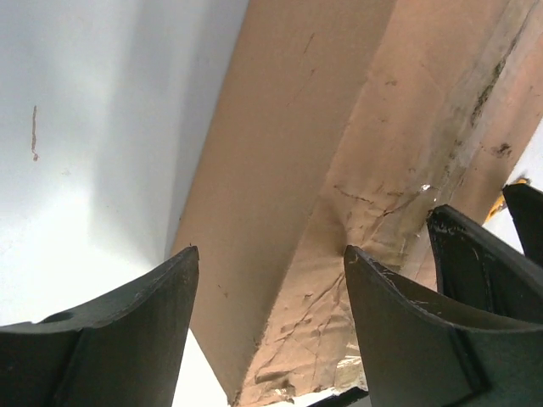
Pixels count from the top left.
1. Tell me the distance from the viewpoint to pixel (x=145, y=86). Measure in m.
0.169
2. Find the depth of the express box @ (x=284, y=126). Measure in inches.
5.5
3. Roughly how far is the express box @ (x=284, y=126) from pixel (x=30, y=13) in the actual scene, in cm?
11.3
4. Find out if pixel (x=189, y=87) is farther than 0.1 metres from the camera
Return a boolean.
true
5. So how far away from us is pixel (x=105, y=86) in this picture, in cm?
16.0
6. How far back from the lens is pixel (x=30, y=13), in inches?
5.3
